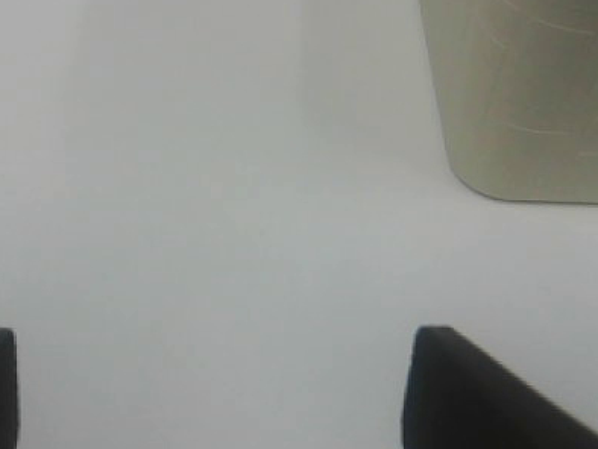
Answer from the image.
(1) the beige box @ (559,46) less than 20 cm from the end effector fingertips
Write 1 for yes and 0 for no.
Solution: 0
